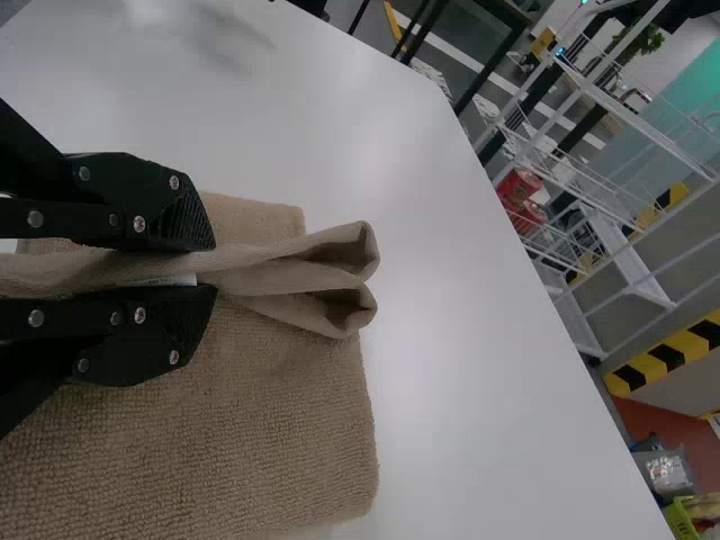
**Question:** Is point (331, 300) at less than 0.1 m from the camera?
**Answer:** no

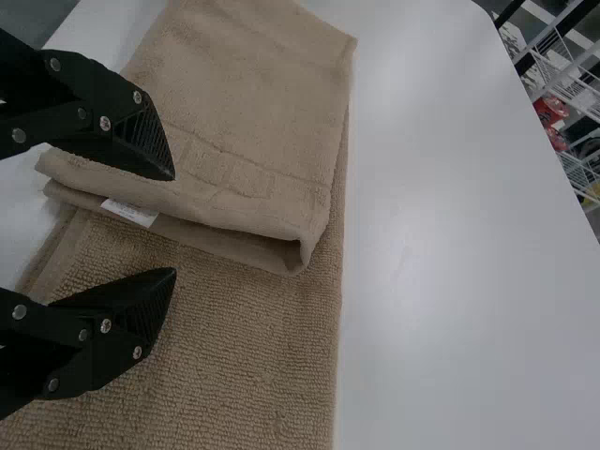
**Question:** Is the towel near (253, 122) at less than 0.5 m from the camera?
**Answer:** yes

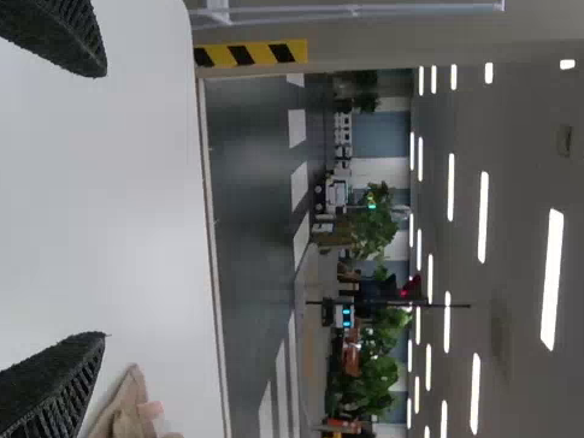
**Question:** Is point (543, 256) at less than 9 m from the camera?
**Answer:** yes

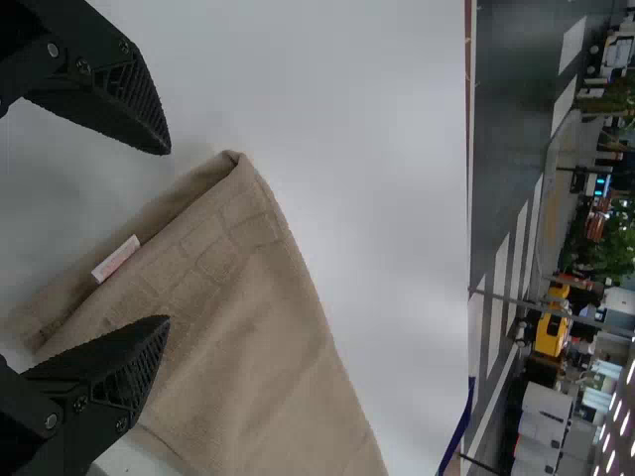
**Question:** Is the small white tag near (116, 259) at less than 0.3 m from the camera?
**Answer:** yes

